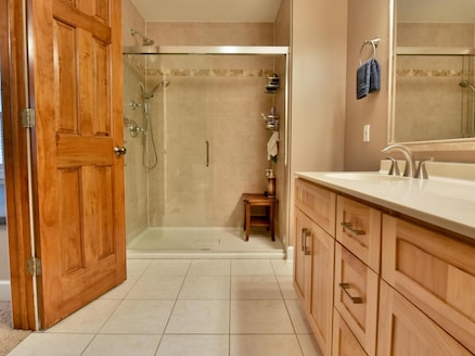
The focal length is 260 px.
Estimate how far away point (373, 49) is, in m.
1.749
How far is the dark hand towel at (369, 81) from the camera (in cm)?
171.1
